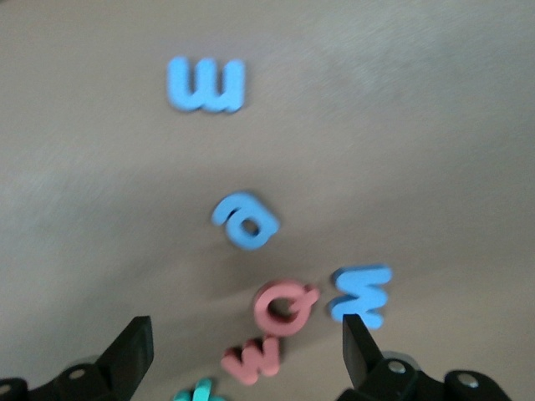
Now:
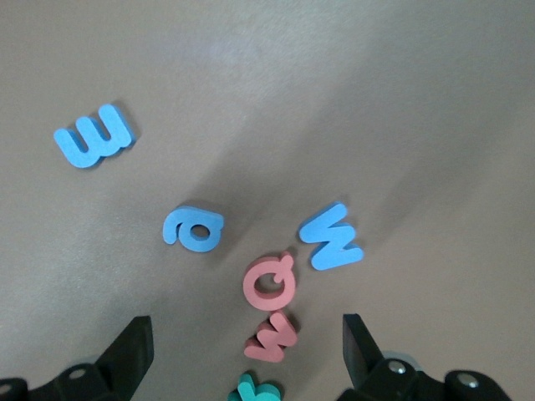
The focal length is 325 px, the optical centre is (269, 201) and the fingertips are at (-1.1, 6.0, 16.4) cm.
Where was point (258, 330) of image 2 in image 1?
[246, 346]
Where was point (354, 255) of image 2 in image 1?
[372, 321]
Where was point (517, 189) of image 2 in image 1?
out of view
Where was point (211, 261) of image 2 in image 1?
[241, 261]
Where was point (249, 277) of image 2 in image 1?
[268, 293]
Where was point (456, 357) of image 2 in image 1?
out of view
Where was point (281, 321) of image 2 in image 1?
[272, 347]
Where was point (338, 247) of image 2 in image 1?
[364, 307]
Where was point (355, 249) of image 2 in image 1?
[376, 316]
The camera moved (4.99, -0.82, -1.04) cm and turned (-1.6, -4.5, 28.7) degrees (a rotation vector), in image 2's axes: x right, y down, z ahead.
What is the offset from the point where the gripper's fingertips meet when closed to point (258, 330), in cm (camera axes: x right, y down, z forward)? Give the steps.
Match in image 1: (246, 346)
Lens distortion: small
Without the rotation = (246, 346) rotated by (1.6, 4.5, -28.7) degrees = (340, 323)
Parallax in x = 340 - 258 = 82 px
Pixels from centre = 340 - 269 = 71 px
Depth = (focal length · move right - pixels from centre · move ahead) / parallax = (325 · 4.99 - 71 · (-1.04)) / 82 = (1621.75 - (-73.84)) / 82 = 1695.59 / 82 = 20.7 cm
Right of the camera = (x - centre x) · depth / focal length = (258 - 269) · 20.7 / 325 = -0.7 cm
Down from the camera = (y - centre y) · depth / focal length = (330 - 201) · 20.7 / 325 = 8.2 cm
From the fingertips = (right, down, depth) - fingertips = (-0.7, 8.2, 20.7) - (-1.1, 6.0, 16.4) = (0.4, 2.2, 4.3) cm
Is that point where the fingertips would close? no
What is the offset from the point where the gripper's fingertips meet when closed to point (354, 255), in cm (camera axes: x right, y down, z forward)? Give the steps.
Match in image 1: (372, 321)
Lens distortion: small
Without the rotation = (372, 321) rotated by (1.6, 4.5, -28.7) degrees = (444, 243)
Parallax in x = 444 - 354 = 90 px
Pixels from centre = 444 - 269 = 175 px
Depth = (focal length · move right - pixels from centre · move ahead) / parallax = (325 · 4.99 - 175 · (-1.04)) / 90 = (1621.75 - (-182)) / 90 = 1803.75 / 90 = 20.0 cm
Right of the camera = (x - centre x) · depth / focal length = (354 - 269) · 20.0 / 325 = 5.2 cm
Down from the camera = (y - centre y) · depth / focal length = (255 - 201) · 20.0 / 325 = 3.3 cm
From the fingertips = (right, down, depth) - fingertips = (5.2, 3.3, 20.0) - (-1.1, 6.0, 16.4) = (6.3, -2.7, 3.6) cm
Is that point where the fingertips would close? no
